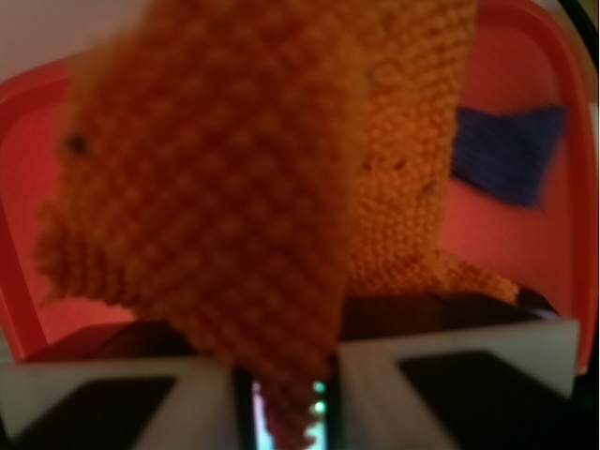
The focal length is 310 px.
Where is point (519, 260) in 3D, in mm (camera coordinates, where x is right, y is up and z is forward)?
(163, -21, 205)

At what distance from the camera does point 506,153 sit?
17.3cm

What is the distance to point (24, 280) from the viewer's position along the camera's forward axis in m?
0.19

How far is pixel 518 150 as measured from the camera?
17.3cm

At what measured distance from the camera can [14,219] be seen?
17.8 centimetres

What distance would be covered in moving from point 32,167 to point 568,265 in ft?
1.20

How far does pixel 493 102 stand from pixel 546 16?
2.71 inches

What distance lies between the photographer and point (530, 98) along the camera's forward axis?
0.18 metres

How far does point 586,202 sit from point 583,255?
0.129 feet

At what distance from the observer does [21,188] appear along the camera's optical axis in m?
0.17

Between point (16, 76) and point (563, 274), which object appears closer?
point (16, 76)

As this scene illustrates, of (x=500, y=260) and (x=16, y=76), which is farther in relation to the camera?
(x=500, y=260)

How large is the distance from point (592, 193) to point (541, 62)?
9.7 centimetres

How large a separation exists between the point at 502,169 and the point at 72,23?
25.7cm

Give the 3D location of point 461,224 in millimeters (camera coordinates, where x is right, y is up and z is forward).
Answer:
(115, 3, 197)

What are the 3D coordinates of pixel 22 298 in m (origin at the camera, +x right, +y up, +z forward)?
(-0.172, -0.045, 0.188)

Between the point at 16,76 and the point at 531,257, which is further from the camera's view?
the point at 531,257

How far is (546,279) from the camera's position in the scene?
8.22 inches

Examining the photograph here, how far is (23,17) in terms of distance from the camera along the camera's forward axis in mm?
153

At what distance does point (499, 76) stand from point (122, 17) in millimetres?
223

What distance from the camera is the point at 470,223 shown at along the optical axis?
19.8cm
